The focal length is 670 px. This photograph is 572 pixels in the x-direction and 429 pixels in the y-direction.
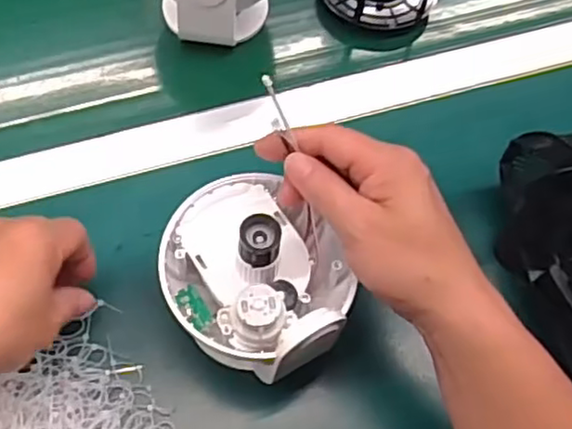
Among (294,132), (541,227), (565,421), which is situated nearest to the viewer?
(565,421)

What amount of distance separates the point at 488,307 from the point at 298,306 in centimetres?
10.5

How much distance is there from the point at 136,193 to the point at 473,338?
10.20 inches

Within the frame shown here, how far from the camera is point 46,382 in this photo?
412 mm

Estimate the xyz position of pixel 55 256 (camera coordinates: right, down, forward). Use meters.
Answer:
(-0.129, 0.024, 0.363)

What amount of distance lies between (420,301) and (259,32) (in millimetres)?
327

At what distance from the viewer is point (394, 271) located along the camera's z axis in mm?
356

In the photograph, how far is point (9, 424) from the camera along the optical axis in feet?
1.265

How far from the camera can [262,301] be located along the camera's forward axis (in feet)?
1.204

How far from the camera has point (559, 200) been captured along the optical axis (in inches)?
18.91

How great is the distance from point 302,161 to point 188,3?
201 millimetres

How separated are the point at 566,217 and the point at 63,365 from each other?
35.2 cm

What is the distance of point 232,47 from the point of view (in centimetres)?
57.8

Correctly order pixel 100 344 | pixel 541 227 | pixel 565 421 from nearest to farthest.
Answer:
pixel 565 421, pixel 100 344, pixel 541 227

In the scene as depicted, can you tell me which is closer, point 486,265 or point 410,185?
point 410,185

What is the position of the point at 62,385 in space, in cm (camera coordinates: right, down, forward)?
(-14.2, 10.9, 41.3)

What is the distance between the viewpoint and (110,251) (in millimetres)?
472

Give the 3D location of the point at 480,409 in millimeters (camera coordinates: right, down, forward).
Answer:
(101, 103, 366)

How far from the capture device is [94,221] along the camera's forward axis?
1.580 ft

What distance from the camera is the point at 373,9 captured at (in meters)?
0.594

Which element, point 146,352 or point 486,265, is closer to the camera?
point 146,352

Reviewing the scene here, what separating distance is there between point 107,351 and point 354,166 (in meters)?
0.206

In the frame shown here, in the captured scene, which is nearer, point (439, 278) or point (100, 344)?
point (439, 278)
